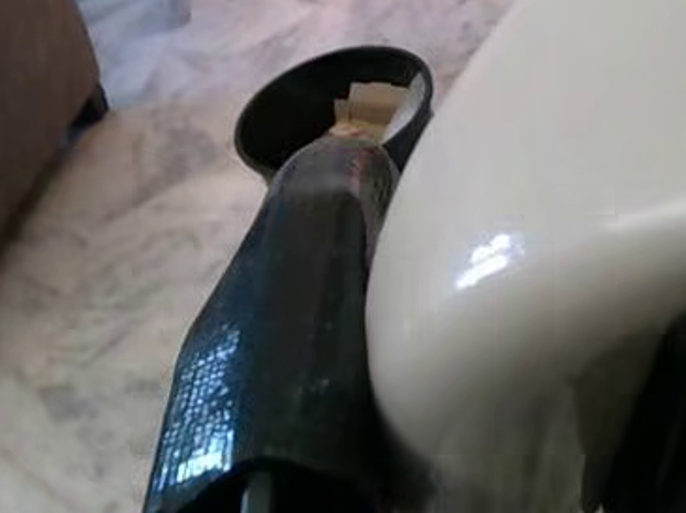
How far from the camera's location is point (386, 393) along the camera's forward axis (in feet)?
0.228

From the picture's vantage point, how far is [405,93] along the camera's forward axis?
106.8 centimetres

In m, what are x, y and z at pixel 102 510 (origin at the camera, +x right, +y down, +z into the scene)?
(-0.311, 0.326, 1.044)

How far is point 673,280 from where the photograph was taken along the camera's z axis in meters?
0.063

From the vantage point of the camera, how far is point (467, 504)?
0.236 feet

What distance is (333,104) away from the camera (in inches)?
45.47

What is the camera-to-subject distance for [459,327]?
0.226ft

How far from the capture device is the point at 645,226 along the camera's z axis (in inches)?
2.42

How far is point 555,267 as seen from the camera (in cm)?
6.6

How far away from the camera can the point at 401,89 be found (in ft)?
3.555
